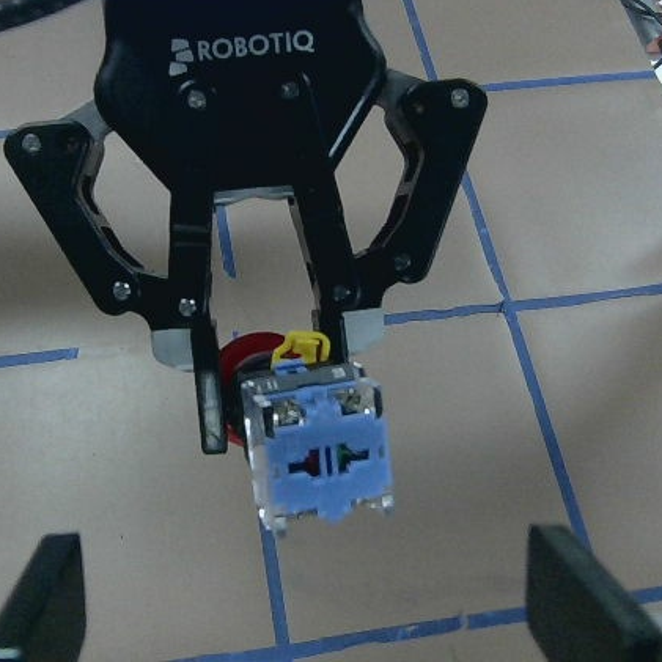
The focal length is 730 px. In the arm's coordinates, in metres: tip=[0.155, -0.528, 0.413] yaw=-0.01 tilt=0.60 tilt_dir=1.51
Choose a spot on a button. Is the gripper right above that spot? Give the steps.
Button: pixel (326, 455)
Going straight down, the gripper lands at: (251, 645)
Gap right in the image ≈ 0.008 m
Gap up in the image ≈ 0.024 m
Image right, in the arm's axes = (cos(yaw), sin(yaw)) = (cos(-0.01), sin(-0.01)) = (1.000, -0.010)
Image up, in the arm's axes = (-sin(yaw), cos(yaw)) = (0.010, 1.000)
Move = gap right * image right + gap up * image up = 0.008 * (1.000, -0.010) + 0.024 * (0.010, 1.000) = (0.008, 0.024) m
New position = tip + move = (0.155, -0.528) + (0.008, 0.024) = (0.163, -0.504) m
Distance to move = sqrt(0.008^2 + 0.024^2) = 0.025 m
Lined up (within 0.02 m)? 0.025 >= 0.02, so no
